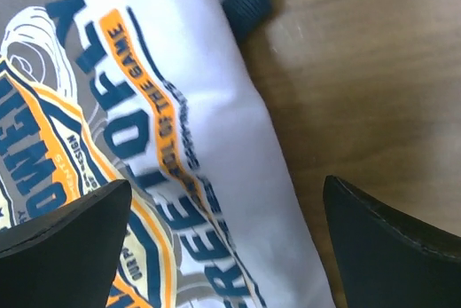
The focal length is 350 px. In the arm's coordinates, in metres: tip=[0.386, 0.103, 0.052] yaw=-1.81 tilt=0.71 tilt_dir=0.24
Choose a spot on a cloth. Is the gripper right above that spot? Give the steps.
Cloth: pixel (99, 73)
Spot straight below the gripper: (245, 167)
Offset right in the image ≈ -0.056 m
Offset up in the image ≈ 0.047 m
Image right, in the arm's axes = (cos(yaw), sin(yaw)) = (cos(-1.81), sin(-1.81)) = (-0.237, -0.972)
Image up, in the arm's axes = (-sin(yaw), cos(yaw)) = (0.972, -0.237)
Move = offset right × image right + offset up × image up = -0.056 × (-0.237, -0.972) + 0.047 × (0.972, -0.237) = (0.059, 0.043) m
New position = tip + move = (0.386, 0.103) + (0.059, 0.043) = (0.445, 0.146) m
Length of the move = √(0.059² + 0.043²) = 0.073 m
Lined up (within 0.02 m)? 0.073 ≥ 0.02, so no
